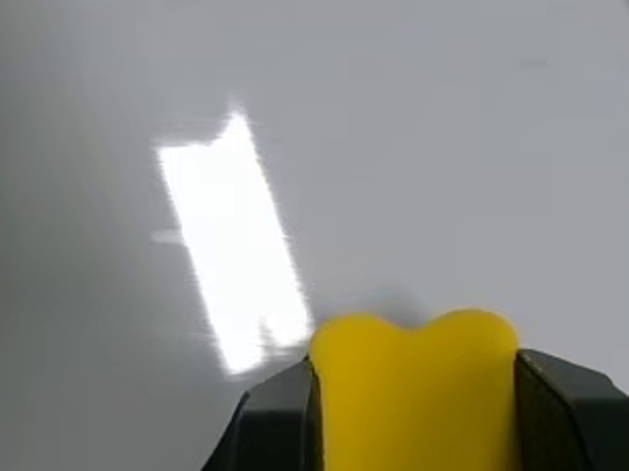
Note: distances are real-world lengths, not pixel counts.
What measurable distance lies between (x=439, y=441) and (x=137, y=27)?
0.08 meters

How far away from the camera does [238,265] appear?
122 millimetres

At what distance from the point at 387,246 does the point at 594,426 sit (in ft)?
0.19

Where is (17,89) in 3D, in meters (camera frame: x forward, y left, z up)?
(0.126, 0.045, 0.022)

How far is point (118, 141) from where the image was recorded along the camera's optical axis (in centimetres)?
12.7

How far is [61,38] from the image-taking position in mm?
131

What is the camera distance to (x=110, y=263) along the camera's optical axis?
119 millimetres

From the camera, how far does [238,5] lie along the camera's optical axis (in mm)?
138

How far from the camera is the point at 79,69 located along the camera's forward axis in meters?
0.13

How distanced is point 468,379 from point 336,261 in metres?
0.04

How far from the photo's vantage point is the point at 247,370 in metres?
0.12

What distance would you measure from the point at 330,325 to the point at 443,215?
4.0cm

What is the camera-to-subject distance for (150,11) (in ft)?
0.44

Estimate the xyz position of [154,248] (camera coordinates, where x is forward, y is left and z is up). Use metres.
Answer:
(0.121, 0.024, -0.002)

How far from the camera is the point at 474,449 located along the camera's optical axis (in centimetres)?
8.8

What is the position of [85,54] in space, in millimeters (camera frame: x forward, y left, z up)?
(130, 35, 28)
